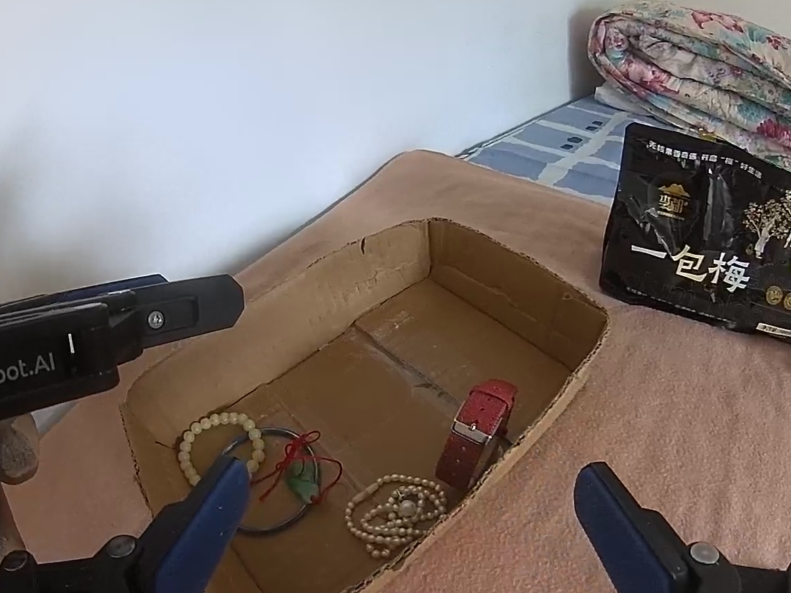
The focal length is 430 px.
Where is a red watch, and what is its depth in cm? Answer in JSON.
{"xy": [482, 415], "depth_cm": 19.7}
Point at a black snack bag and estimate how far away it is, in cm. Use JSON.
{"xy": [713, 235], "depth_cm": 26.4}
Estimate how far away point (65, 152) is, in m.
0.22
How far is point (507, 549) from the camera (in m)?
0.20
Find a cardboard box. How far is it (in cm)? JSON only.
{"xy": [367, 350], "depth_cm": 30.4}
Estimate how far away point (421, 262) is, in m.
0.34
